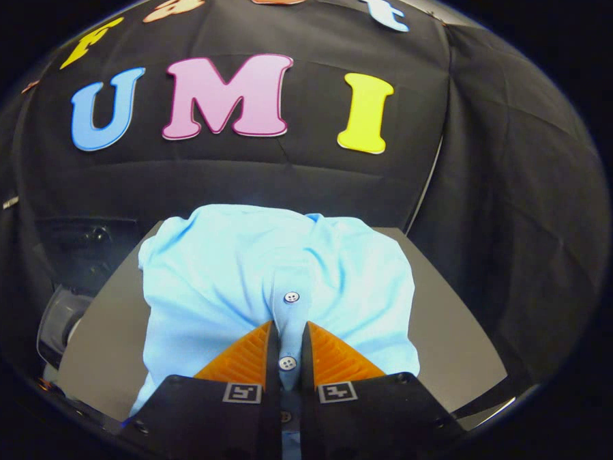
ok so the flat grey bench at (449, 336) and pixel (178, 160), which one is further away from the camera in this shot
Pixel (178, 160) is farther.

ok so pixel (154, 337) and pixel (367, 120), which one is further away from the camera in this shot
Pixel (367, 120) is farther.

ok so pixel (461, 266) and pixel (256, 78), which one is further away from the camera in this shot
Pixel (461, 266) is farther.

ok so pixel (380, 208) and pixel (421, 290), which one is further away from the camera in this shot
Pixel (380, 208) is farther.

How much distance lies between pixel (178, 160) and the flat grey bench at (449, 336), point to point?
Just about 72.8cm.

